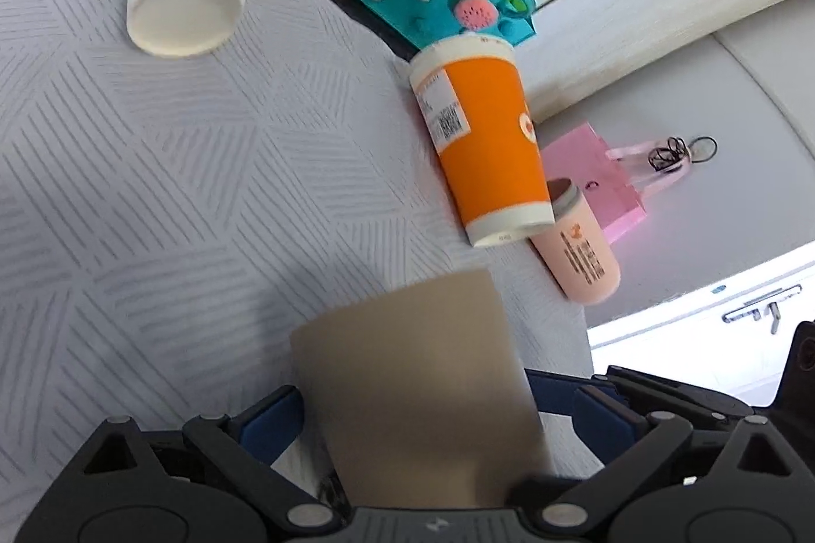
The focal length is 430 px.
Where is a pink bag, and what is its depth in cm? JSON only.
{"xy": [608, 176], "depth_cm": 90.6}
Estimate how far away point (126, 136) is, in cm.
12.2
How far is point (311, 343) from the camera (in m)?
0.125
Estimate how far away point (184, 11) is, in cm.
12.4
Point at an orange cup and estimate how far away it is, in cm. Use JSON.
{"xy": [465, 84], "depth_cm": 25.2}
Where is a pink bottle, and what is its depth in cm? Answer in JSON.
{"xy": [575, 251], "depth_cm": 34.8}
